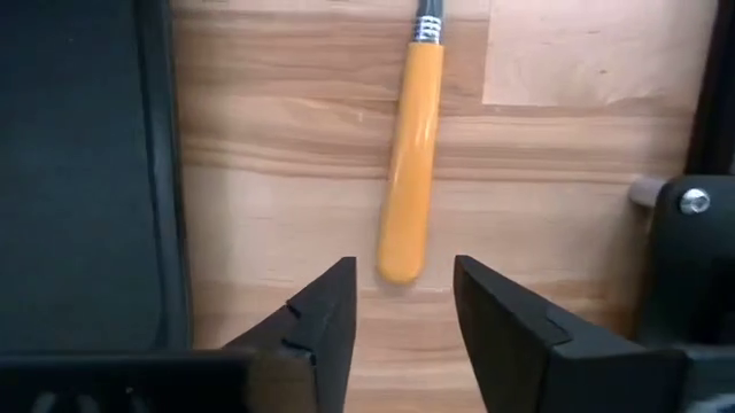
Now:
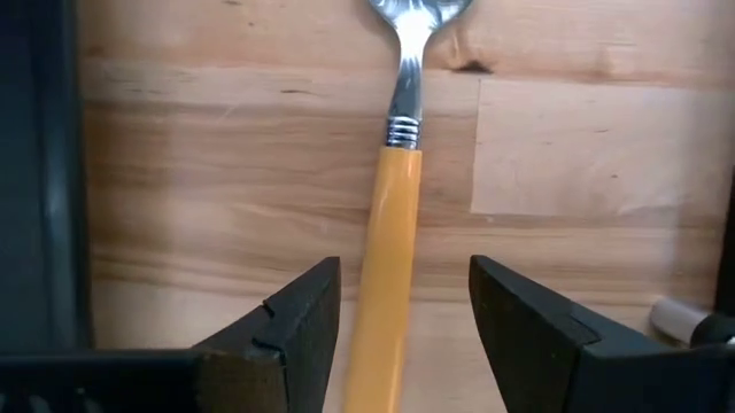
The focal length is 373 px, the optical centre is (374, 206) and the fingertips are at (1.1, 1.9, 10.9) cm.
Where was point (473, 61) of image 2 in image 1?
out of view
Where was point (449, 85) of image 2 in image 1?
out of view
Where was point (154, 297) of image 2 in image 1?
[227, 179]
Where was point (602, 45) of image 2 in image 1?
out of view
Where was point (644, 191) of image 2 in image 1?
[628, 84]
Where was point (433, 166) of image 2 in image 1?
[452, 64]
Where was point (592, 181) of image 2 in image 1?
[584, 76]
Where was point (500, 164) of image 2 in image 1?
[507, 62]
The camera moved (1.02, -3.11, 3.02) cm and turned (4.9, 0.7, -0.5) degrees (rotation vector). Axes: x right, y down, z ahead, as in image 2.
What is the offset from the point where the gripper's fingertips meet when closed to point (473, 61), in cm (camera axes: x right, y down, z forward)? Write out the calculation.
In image 1: out of view, so can't triangulate
Depth by eye: about 12.1 cm
Right of the camera = (x - centre x) * depth / focal length = (473 - 374) * 12.1 / 373 = 3.2 cm
Down from the camera = (y - centre y) * depth / focal length = (61 - 206) * 12.1 / 373 = -4.7 cm
From the fingertips = (right, down, depth) - fingertips = (3.2, -4.7, 12.1) - (1.1, 1.9, 10.9) = (2.1, -6.6, 1.2) cm
If I closed now, would that point be between the fingertips? no
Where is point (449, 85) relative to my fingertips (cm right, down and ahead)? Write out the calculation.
In image 1: out of view, so can't triangulate
Depth by eye: about 12.1 cm
Right of the camera = (x - centre x) * depth / focal length = (449 - 374) * 12.1 / 373 = 2.4 cm
Down from the camera = (y - centre y) * depth / focal length = (85 - 206) * 12.1 / 373 = -3.9 cm
From the fingertips = (right, down, depth) - fingertips = (2.4, -3.9, 12.1) - (1.1, 1.9, 10.9) = (1.3, -5.8, 1.2) cm
If I closed now, would that point be between the fingertips? no
